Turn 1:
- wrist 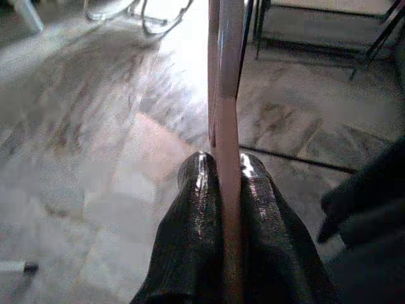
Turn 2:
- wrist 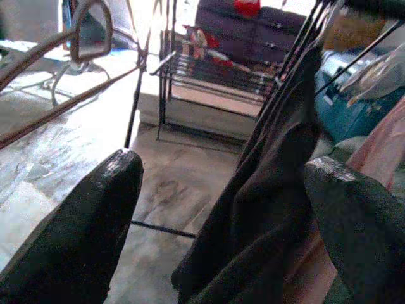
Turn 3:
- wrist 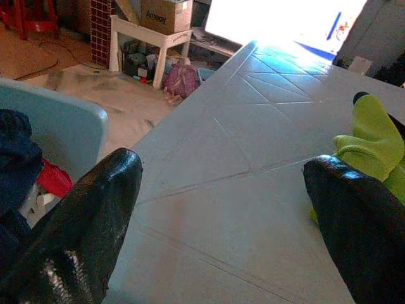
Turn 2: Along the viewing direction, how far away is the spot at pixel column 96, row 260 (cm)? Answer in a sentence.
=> From the lens, the spot at pixel column 96, row 260 is about 6.6 cm away.
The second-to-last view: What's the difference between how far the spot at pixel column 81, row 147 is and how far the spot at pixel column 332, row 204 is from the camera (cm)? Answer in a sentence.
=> Relative to the spot at pixel column 332, row 204, the spot at pixel column 81, row 147 is further back by 116.1 cm.
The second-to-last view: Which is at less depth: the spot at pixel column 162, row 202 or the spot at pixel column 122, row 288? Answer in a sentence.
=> Between the spot at pixel column 162, row 202 and the spot at pixel column 122, row 288, the one that comes first in depth is the spot at pixel column 122, row 288.
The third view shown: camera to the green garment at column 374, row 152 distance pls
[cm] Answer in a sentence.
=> Seen from the camera, the green garment at column 374, row 152 lies at a depth of 18.5 cm.
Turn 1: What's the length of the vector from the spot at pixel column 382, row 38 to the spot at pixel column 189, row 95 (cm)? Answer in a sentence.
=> The segment joining the spot at pixel column 382, row 38 and the spot at pixel column 189, row 95 has a length of 92.0 cm.
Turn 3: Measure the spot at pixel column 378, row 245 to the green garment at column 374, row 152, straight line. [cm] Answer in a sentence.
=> The estimated distance from the green garment at column 374, row 152 to the spot at pixel column 378, row 245 is 14.7 cm.
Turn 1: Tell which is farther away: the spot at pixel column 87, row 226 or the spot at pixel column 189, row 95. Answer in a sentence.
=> Between the spot at pixel column 87, row 226 and the spot at pixel column 189, row 95, the one lying at greater depth is the spot at pixel column 189, row 95.
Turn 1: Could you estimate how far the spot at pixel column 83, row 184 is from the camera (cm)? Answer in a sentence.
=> The distance between the lens and the spot at pixel column 83, row 184 is 86.6 cm.
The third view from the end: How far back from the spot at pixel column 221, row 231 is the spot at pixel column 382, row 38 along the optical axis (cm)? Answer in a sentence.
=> The spot at pixel column 382, row 38 is farther from the camera than the spot at pixel column 221, row 231 by 110.8 cm.
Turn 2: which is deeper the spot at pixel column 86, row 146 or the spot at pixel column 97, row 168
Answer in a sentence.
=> Out of the spot at pixel column 86, row 146 and the spot at pixel column 97, row 168, the one further from the camera is the spot at pixel column 86, row 146.
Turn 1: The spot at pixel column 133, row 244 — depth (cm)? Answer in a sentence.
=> Looking through the camera, the spot at pixel column 133, row 244 is about 74.3 cm away.
